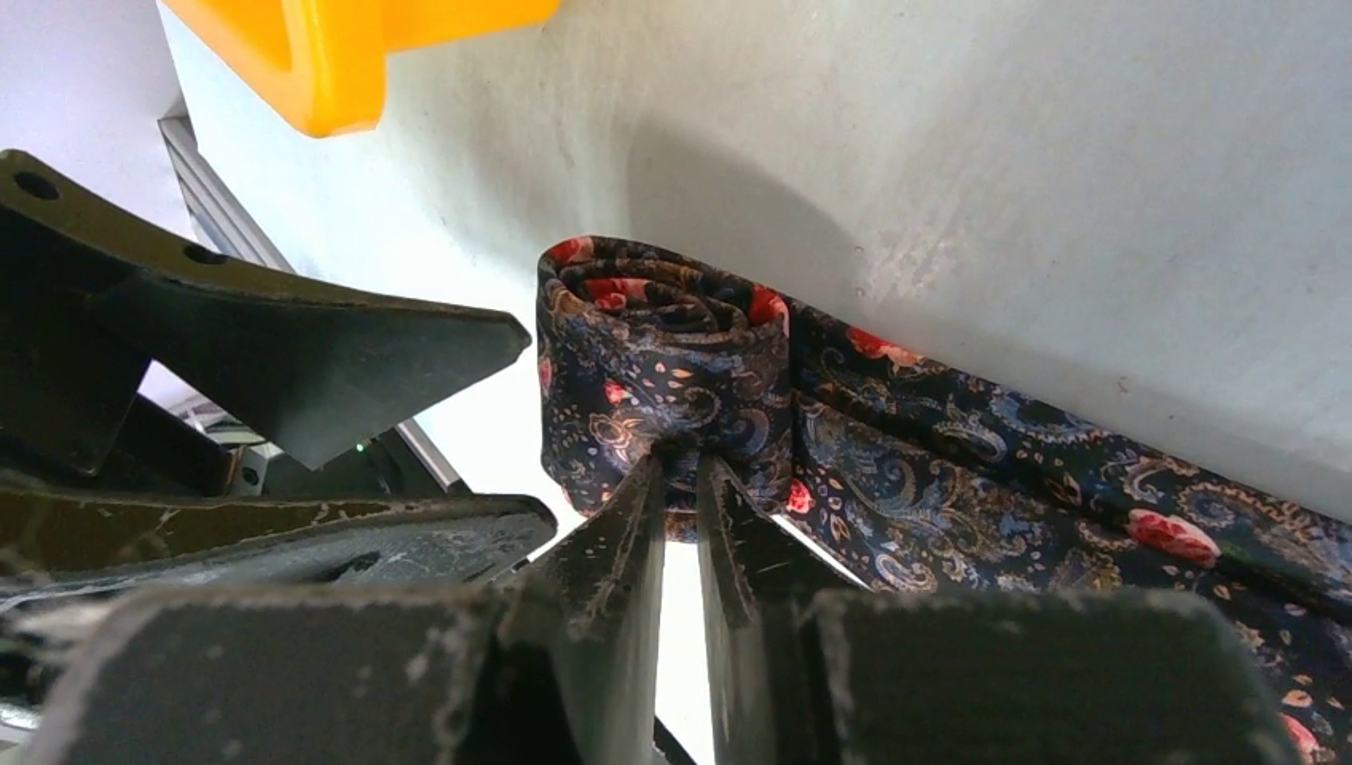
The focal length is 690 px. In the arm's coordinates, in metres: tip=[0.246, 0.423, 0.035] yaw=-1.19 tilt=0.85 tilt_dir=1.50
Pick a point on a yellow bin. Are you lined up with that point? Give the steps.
Yellow bin: at (302, 48)
Where the gripper would land if lowered vertically: (756, 417)
Offset right in the picture ~ -0.045 m
Offset up in the picture ~ 0.083 m
Picture right, in the arm's axes = (cos(yaw), sin(yaw)) = (cos(-1.19), sin(-1.19)) = (0.372, -0.928)
Picture up, in the arm's axes = (-sin(yaw), cos(yaw)) = (0.928, 0.372)
Move = offset right * picture right + offset up * picture up = -0.045 * (0.372, -0.928) + 0.083 * (0.928, 0.372) = (0.060, 0.073) m
New position = tip + move = (0.246, 0.423) + (0.060, 0.073) = (0.306, 0.496) m
Distance to move = sqrt(0.060**2 + 0.073**2) = 0.094 m
Lined up (within 0.02 m)? 0.094 >= 0.02, so no
